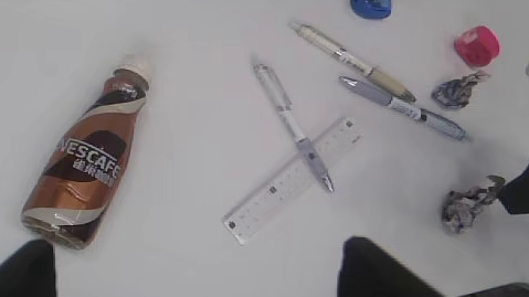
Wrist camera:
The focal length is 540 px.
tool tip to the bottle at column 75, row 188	12 inches
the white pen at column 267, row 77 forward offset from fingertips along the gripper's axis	16 inches
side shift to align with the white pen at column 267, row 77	3 inches to the right
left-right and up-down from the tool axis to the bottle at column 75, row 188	3 inches to the left, 4 inches down
